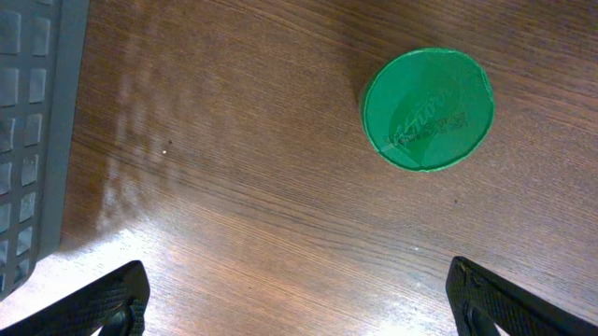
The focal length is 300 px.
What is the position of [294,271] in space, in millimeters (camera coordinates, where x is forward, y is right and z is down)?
(294, -5, 99)

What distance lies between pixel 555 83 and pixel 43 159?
0.417 meters

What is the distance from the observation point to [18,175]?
240mm

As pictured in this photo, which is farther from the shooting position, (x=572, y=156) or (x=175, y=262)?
(x=175, y=262)

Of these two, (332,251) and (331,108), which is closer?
(331,108)

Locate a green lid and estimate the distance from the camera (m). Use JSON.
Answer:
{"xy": [429, 110], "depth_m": 0.158}

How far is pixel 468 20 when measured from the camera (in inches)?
8.53

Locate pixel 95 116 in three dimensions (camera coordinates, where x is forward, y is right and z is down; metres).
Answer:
(0.286, -0.194, -0.050)

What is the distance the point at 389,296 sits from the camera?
0.284 metres

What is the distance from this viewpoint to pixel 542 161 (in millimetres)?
233

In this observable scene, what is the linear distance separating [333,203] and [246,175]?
0.083 metres

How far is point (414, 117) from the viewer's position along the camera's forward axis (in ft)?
0.526

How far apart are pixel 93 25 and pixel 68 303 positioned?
282 mm

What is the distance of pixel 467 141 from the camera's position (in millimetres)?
159

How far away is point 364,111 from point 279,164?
0.396ft

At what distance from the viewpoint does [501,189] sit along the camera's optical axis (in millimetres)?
243

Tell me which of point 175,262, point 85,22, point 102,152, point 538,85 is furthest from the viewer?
point 175,262

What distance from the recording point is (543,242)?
0.814 feet
